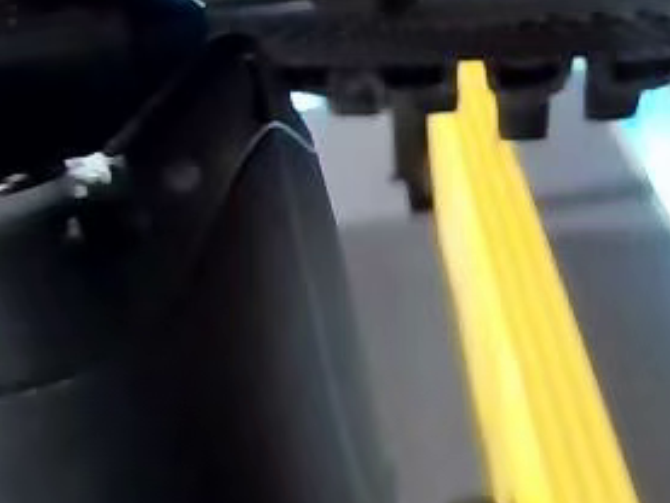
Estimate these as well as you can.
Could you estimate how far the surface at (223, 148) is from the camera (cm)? 6.5
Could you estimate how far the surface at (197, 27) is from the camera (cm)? 6.9
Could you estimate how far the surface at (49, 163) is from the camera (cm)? 6.3
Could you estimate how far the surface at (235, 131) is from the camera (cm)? 6.8
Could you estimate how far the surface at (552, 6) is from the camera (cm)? 6.6
